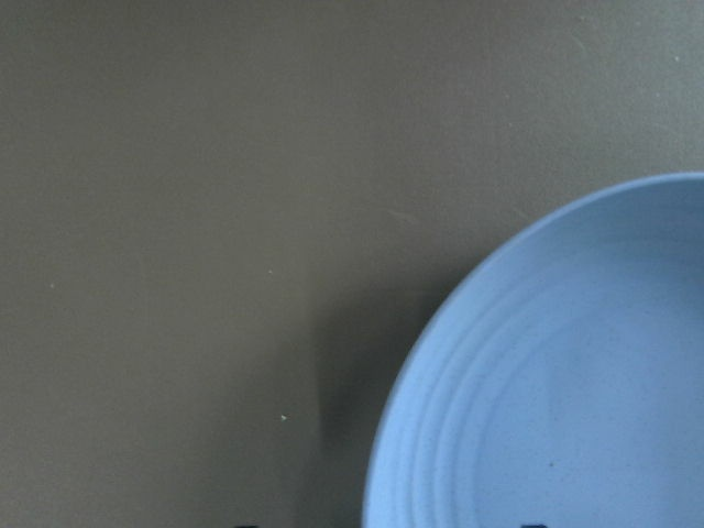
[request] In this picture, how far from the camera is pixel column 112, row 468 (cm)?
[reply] 17.4
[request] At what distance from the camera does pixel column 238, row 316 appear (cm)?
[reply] 17.8
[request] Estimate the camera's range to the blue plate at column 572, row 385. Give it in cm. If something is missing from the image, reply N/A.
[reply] 19.1
